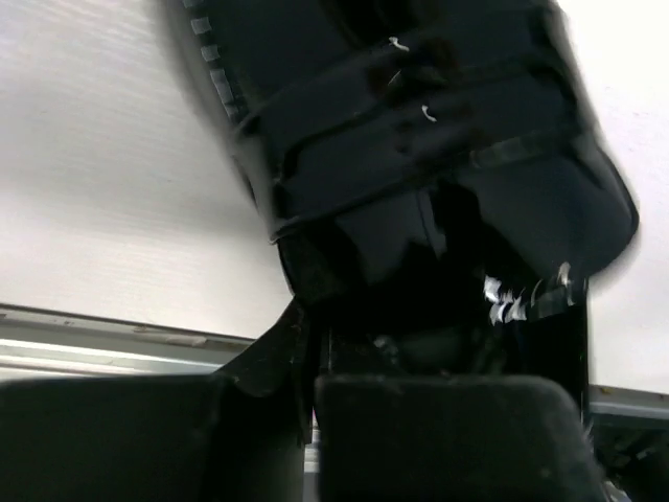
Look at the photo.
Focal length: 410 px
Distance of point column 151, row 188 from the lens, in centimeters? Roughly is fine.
16 centimeters.
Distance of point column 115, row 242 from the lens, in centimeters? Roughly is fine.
17 centimeters.
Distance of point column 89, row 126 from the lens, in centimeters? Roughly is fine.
14 centimeters.
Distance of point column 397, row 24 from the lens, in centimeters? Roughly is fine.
8 centimeters.
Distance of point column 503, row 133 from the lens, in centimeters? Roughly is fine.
8 centimeters.
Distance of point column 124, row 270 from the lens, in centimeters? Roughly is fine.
17 centimeters.
